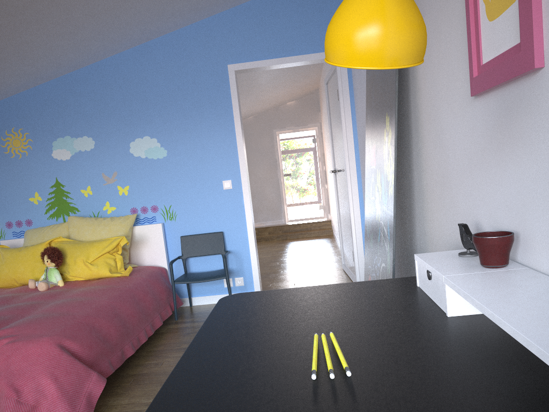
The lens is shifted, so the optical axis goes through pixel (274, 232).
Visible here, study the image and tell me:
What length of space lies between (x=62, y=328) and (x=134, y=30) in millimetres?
2516

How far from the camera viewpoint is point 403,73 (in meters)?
2.20

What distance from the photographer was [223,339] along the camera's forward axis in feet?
3.72

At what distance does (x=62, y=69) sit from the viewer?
13.6 ft

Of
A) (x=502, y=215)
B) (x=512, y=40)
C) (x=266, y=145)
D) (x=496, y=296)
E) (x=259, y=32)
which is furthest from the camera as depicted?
(x=266, y=145)

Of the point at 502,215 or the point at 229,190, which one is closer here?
the point at 502,215

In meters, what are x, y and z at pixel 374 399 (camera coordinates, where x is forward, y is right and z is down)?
(0.77, 0.16, 0.27)

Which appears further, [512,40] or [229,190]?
[229,190]

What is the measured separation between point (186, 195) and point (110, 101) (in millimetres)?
1080

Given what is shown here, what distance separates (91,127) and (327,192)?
7025mm

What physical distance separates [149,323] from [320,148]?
780 centimetres

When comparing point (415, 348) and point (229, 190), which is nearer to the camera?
point (415, 348)

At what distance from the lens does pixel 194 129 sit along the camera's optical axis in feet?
14.0

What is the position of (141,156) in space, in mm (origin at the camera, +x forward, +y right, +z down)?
(4331, -1215, -691)

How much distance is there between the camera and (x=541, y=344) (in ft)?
2.21

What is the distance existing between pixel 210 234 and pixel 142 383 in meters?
1.77

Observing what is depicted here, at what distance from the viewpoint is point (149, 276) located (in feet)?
13.0

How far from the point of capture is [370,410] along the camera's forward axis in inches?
28.8

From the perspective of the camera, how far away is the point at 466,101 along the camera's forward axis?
142 centimetres

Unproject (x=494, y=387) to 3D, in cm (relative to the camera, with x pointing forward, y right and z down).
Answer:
(76, 35, 25)

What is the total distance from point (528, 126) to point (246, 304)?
873 millimetres

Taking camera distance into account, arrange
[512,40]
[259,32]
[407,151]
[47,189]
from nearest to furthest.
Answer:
[512,40] → [407,151] → [259,32] → [47,189]

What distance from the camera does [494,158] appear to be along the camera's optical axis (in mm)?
1260
